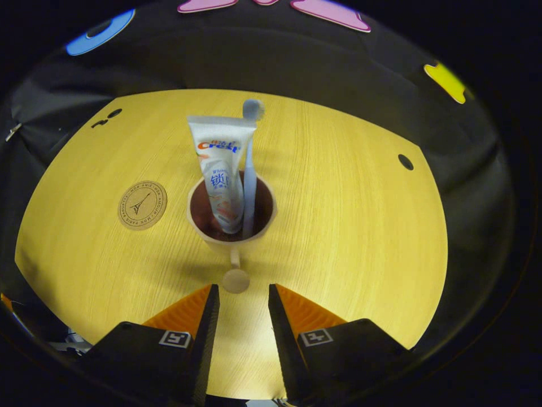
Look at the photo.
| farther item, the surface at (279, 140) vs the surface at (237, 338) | The surface at (279, 140). |
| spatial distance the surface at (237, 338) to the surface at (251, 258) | 12.4 centimetres. |
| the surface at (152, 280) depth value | 17.8 centimetres. |
